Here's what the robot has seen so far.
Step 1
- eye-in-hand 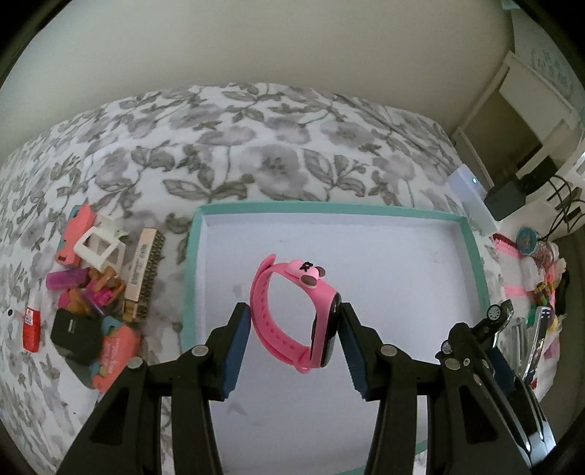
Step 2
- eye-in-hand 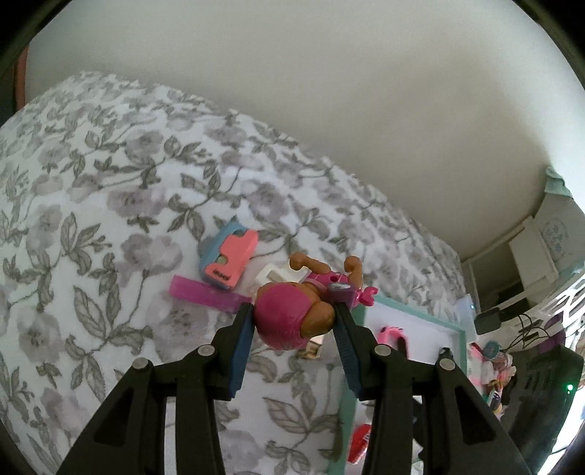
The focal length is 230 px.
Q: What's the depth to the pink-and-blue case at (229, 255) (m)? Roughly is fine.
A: 0.22 meters.
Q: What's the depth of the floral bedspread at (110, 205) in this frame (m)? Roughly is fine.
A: 0.19 meters.
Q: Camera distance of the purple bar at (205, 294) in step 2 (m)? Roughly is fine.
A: 0.20 meters.
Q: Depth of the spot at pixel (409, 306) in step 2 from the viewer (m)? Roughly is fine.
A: 0.28 meters.
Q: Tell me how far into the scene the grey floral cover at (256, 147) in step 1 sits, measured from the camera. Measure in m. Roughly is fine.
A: 0.23 meters.
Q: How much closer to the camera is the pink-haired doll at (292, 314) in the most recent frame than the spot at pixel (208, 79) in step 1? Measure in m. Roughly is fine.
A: 0.20 meters.
